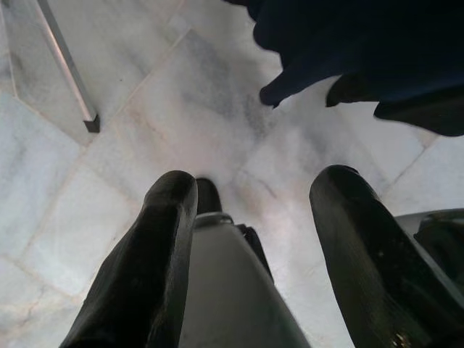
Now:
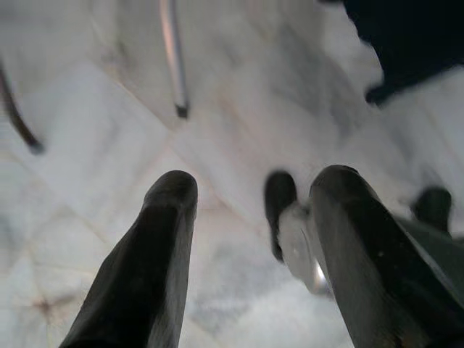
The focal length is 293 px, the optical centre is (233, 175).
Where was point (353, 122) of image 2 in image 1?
[267, 123]
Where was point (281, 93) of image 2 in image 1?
[194, 100]
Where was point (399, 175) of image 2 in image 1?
[315, 170]
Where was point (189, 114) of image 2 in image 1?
[101, 128]
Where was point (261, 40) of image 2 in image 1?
[168, 47]
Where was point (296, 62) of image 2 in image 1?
[205, 67]
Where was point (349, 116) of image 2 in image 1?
[262, 117]
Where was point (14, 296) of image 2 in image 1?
out of view
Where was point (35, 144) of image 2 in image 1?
out of view
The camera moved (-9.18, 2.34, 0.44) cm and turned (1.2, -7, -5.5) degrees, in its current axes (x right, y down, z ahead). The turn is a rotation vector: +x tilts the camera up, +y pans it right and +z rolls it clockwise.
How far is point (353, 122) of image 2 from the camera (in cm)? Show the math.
Match in image 1: (267, 123)
Lens distortion: small
With the camera's turn undone = (267, 123) rotated by (-1.2, 7, 5.5) degrees = (308, 133)
Parallax in x = 308 - 353 = -45 px
Pixels from centre = 308 - 233 = 75 px
Depth = (focal length * move right - pixels from centre * move ahead) / parallax = (293 * (-9.18) - 75 * 0.44) / (-45) = (-2689.74 - 33) / (-45) = -2722.74 / (-45) = 60.5 cm
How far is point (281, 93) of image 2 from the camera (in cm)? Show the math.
Match in image 1: (194, 100)
Lens distortion: small
With the camera's turn undone = (194, 100) rotated by (-1.2, 7, 5.5) degrees = (237, 105)
Parallax in x = 237 - 281 = -44 px
Pixels from centre = 237 - 233 = 4 px
Depth = (focal length * move right - pixels from centre * move ahead) / parallax = (293 * (-9.18) - 4 * 0.44) / (-44) = (-2689.74 - 1.76) / (-44) = -2691.5 / (-44) = 61.2 cm
